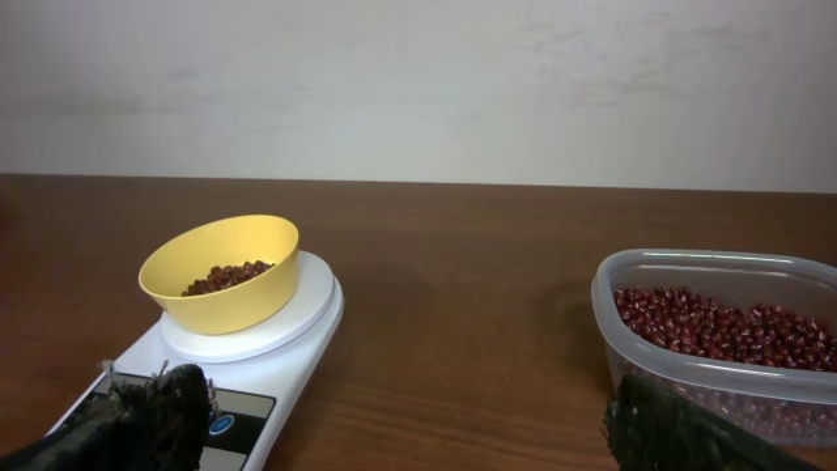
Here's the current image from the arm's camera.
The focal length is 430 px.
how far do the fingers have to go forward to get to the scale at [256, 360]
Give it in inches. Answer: 6.7 inches or so.
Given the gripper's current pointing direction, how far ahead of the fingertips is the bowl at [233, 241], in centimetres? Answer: Roughly 27.4 centimetres ahead of the tips.
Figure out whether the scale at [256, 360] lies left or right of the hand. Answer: Left, as far as I can tell.
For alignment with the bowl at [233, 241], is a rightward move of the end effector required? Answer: nope
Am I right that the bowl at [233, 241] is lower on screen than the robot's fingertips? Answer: Nope.
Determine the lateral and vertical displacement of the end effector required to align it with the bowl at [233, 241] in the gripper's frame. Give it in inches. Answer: In the gripper's own frame, pointing the fingers straight at the bowl at [233, 241] calls for a shift of 6.6 inches to the left and 3.7 inches down.
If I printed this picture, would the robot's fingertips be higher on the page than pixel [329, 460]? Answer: Yep.
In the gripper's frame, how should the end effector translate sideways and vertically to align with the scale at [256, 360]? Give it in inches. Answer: You'd move 4.6 inches to the left and 5.5 inches down.
